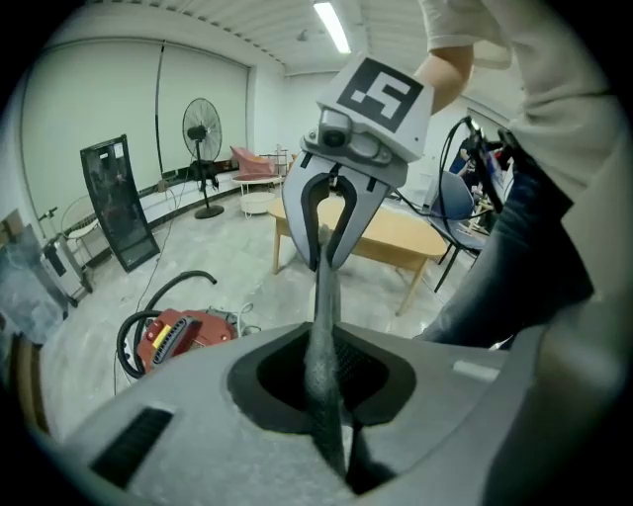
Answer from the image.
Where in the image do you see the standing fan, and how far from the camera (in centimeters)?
(204,129), 122 centimeters
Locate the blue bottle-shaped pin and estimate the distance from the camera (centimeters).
I can't tell, because I don't see any blue bottle-shaped pin.
